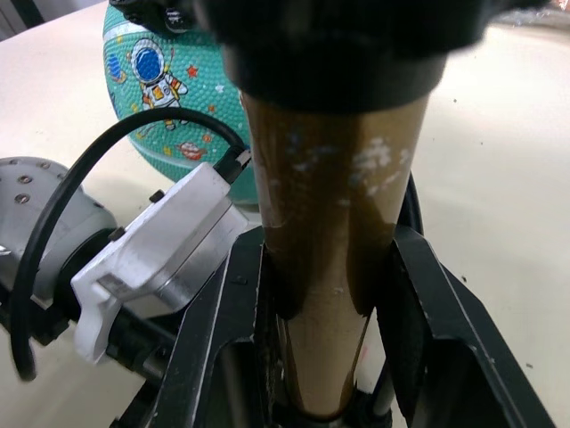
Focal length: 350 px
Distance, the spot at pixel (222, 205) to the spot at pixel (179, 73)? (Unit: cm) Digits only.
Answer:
7.5
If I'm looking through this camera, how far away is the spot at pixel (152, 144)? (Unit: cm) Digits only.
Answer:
19.0
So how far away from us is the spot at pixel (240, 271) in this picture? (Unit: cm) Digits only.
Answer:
6.6
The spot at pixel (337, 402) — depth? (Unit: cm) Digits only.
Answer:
9.7
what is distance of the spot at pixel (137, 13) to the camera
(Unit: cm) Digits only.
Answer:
14.1
